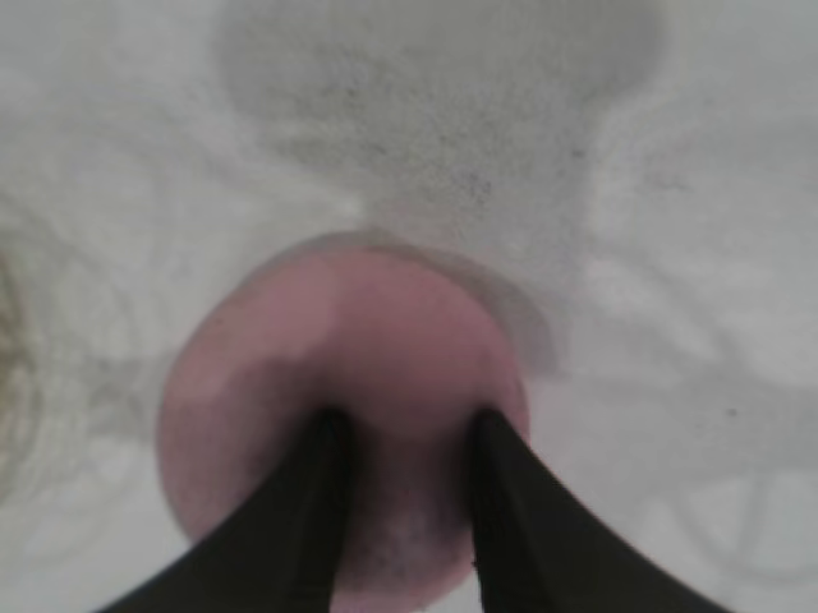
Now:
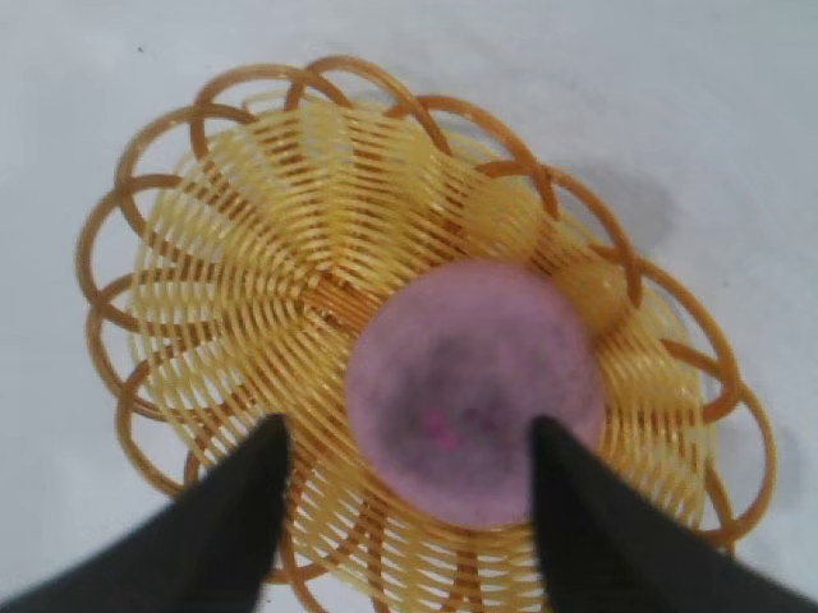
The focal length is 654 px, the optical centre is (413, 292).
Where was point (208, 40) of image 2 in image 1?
out of view
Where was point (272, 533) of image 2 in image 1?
on the gripper
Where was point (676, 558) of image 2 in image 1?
on the gripper
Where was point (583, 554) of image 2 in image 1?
on the gripper
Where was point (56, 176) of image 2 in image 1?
out of view
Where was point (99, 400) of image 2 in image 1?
out of view
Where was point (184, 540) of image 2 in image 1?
on the gripper
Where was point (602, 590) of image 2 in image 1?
on the gripper
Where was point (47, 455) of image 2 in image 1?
out of view
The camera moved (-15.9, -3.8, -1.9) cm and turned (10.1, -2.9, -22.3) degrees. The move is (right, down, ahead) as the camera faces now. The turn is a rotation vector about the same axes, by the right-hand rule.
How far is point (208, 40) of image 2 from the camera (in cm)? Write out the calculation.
Match in image 1: out of view, so can't triangulate
Depth: about 19.4 cm
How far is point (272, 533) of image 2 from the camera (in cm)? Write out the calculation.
Match in image 1: it moves with the camera, so can't triangulate
Depth: about 10.8 cm
